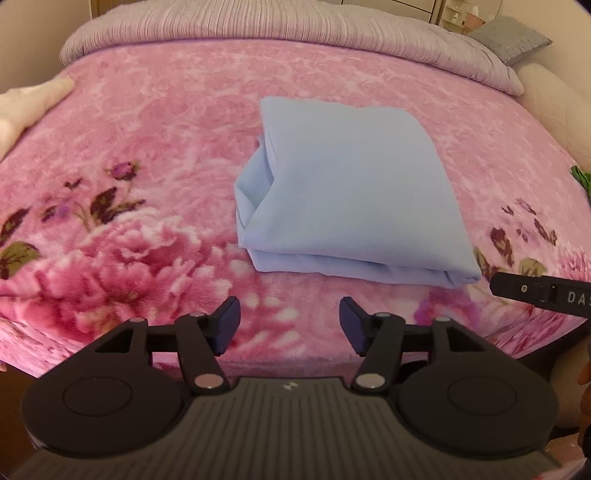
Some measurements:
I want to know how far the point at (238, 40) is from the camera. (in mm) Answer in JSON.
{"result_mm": 709}
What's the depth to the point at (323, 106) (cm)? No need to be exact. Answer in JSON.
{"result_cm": 32}
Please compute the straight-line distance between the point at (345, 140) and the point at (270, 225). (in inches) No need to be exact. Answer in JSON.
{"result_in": 5}
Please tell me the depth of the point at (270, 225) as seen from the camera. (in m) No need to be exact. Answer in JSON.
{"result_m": 0.21}
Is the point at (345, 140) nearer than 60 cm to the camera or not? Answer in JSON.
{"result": true}
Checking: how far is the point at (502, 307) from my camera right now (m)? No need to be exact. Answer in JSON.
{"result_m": 0.23}
